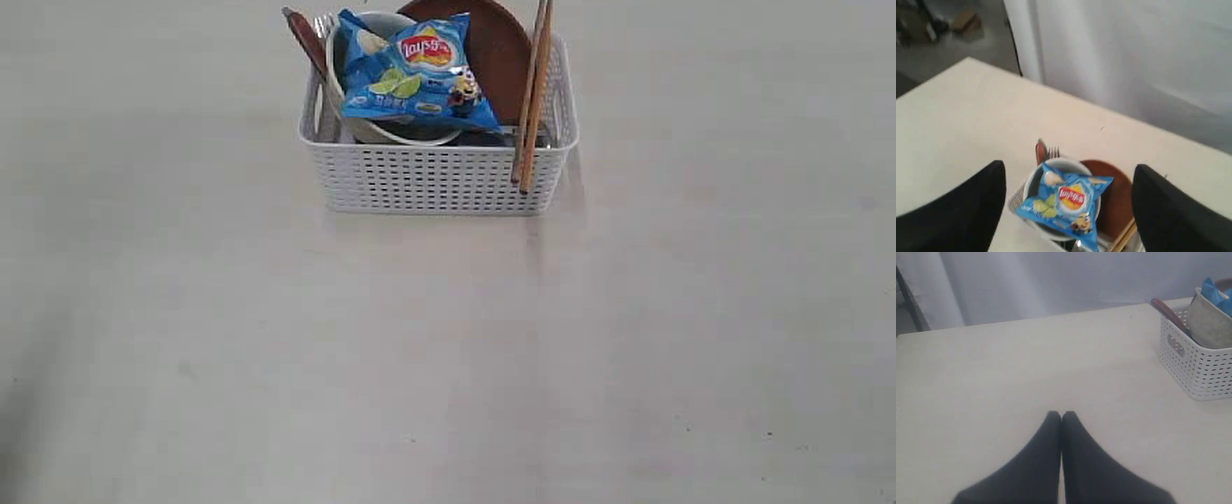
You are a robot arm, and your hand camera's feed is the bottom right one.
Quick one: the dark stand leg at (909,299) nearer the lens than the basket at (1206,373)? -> No
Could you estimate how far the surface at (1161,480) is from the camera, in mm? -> 277 millimetres
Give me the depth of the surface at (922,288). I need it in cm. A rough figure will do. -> 68 centimetres
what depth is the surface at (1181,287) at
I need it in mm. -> 721 millimetres
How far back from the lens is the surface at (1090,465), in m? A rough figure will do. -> 0.07 metres
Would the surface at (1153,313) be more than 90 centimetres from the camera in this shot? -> No
